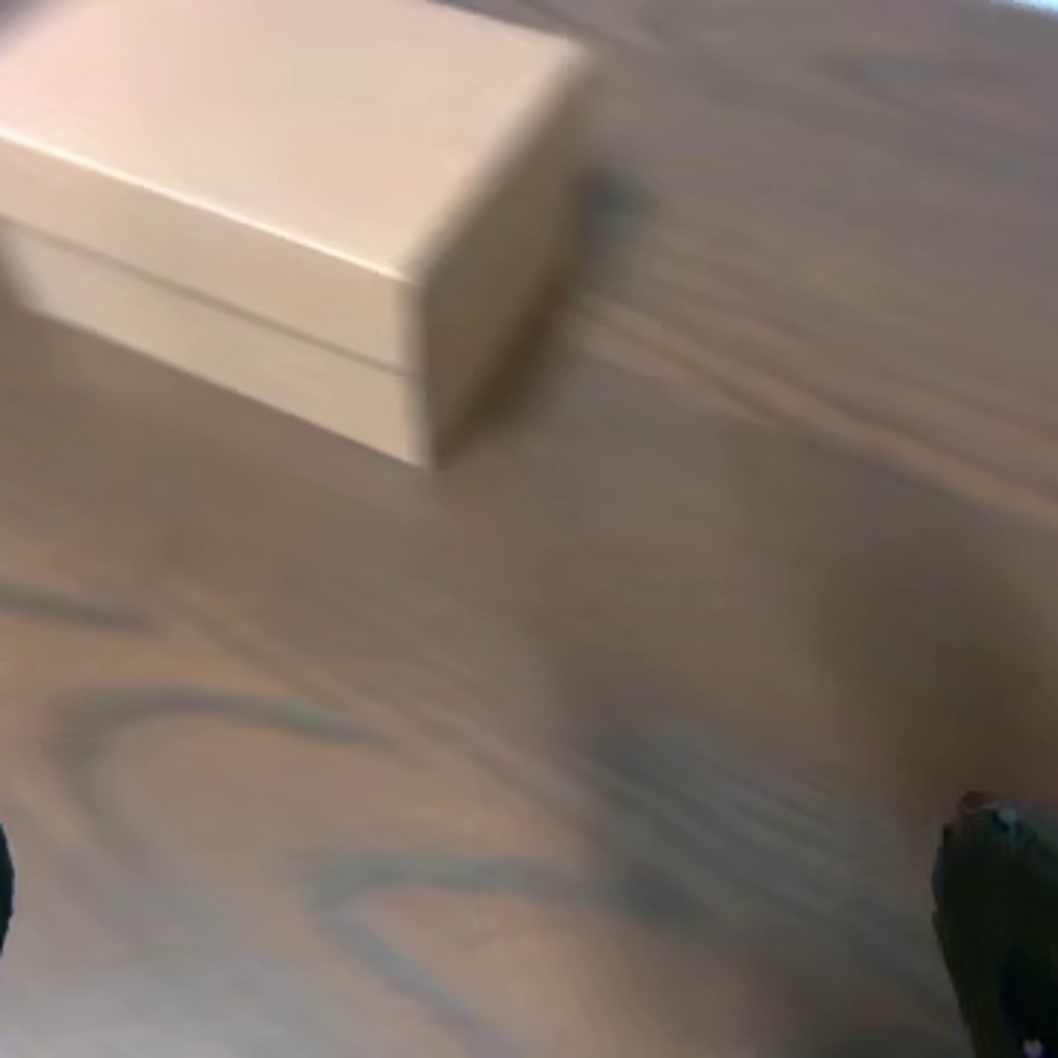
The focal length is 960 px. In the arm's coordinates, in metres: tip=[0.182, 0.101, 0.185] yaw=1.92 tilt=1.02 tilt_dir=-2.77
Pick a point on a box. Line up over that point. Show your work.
Box: pixel (260, 177)
Spot straight below the gripper: (485, 1054)
Offset right in the image: about -0.069 m
Offset up in the image: about 0.231 m
Image right, in the arm's axes = (cos(yaw), sin(yaw)) = (cos(1.92), sin(1.92)) = (-0.342, 0.940)
Image up, in the arm's axes = (-sin(yaw), cos(yaw)) = (-0.940, -0.342)
Move = offset right * image right + offset up * image up = -0.069 * (-0.342, 0.940) + 0.231 * (-0.940, -0.342) = (-0.194, -0.144) m
Goal = tip + move = (0.182, 0.101) + (-0.194, -0.144) = (-0.012, -0.043) m
Distance to move = sqrt((-0.194)^2 + (-0.144)^2) = 0.242 m
Lined up before moving (within 0.02 m)? 0.242 >= 0.02, so no
